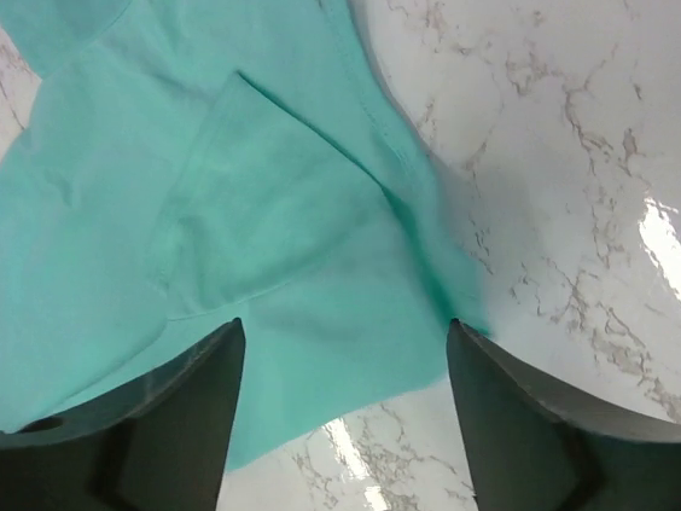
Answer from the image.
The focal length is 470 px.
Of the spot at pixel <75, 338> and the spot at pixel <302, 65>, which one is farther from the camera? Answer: the spot at pixel <75, 338>
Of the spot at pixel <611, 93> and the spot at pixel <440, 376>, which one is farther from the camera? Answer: the spot at pixel <440, 376>
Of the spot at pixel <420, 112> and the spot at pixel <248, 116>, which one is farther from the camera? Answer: the spot at pixel <248, 116>
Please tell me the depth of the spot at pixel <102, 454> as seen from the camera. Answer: 6.5 centimeters
